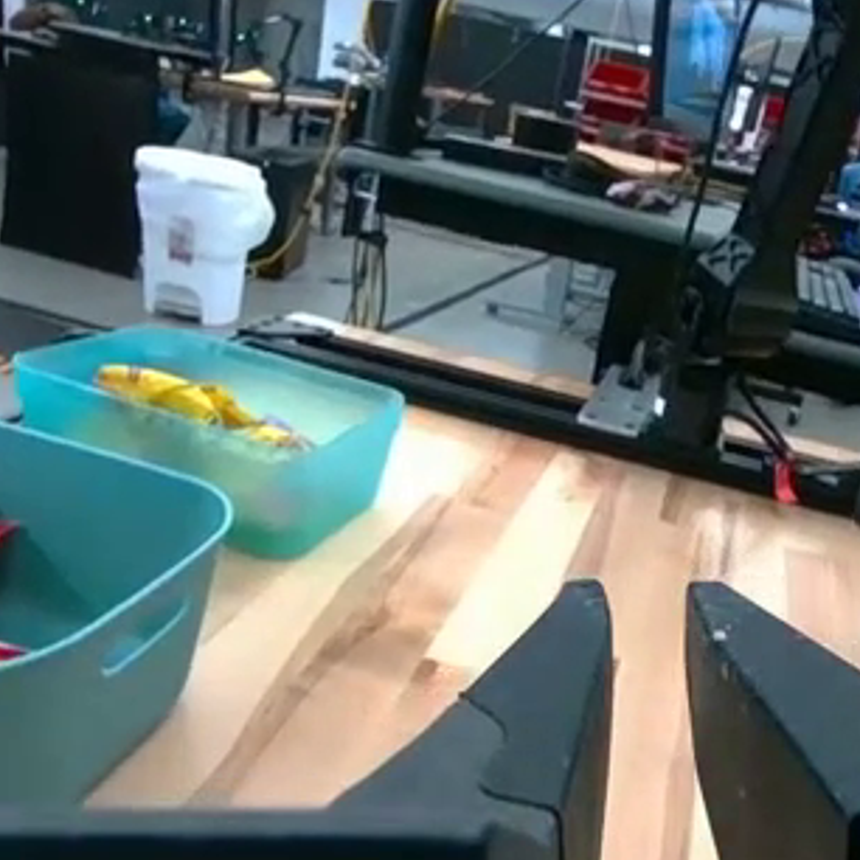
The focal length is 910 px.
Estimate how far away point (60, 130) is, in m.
3.79
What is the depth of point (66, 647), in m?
0.25
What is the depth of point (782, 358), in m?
0.99
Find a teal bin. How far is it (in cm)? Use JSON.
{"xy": [299, 493], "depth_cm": 46.2}
